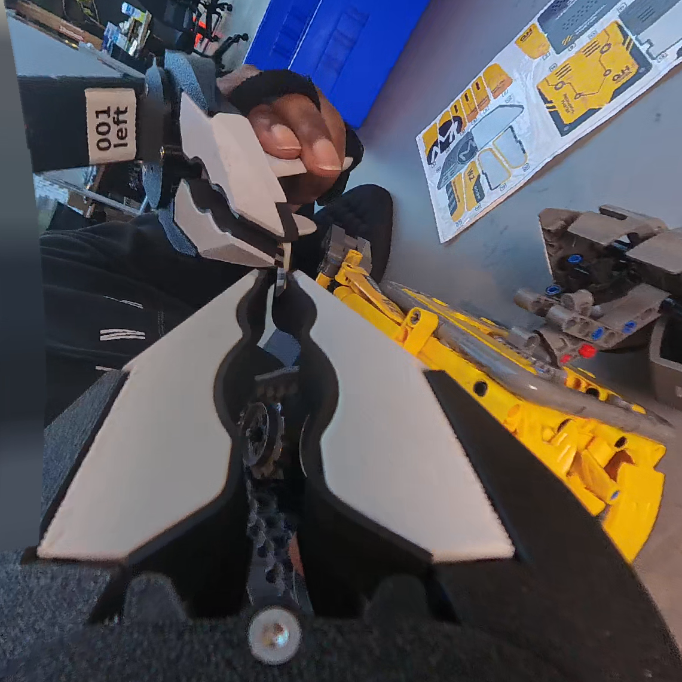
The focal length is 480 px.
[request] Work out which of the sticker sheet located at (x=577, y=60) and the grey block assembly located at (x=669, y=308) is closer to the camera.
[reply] the grey block assembly
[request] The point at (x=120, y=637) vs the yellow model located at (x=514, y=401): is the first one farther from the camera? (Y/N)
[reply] N
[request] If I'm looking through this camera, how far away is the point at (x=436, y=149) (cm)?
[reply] 40.7 centimeters
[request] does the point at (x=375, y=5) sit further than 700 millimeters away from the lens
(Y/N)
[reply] N
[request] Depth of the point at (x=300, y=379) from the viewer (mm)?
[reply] 111 millimeters
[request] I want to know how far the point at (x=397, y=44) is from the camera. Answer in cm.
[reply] 48.6 centimeters
